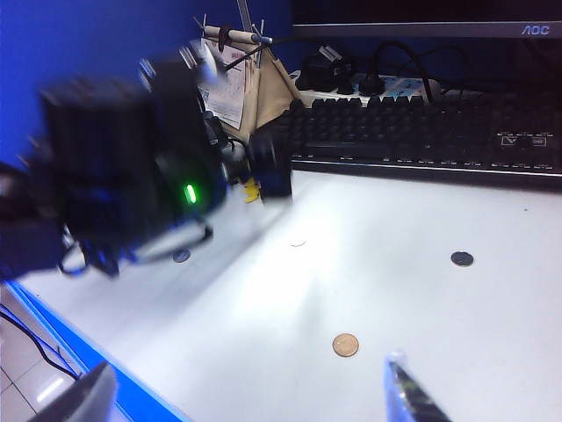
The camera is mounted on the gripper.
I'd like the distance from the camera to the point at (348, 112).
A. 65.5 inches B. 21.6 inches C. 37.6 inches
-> B
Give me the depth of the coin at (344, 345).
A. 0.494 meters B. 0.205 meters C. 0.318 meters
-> C
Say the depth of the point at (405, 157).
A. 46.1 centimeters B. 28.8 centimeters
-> A
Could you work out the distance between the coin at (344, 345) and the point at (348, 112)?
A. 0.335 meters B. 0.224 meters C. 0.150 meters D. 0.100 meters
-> A
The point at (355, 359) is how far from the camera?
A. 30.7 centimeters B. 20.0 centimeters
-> A
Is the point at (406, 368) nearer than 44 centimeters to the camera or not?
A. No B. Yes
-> B
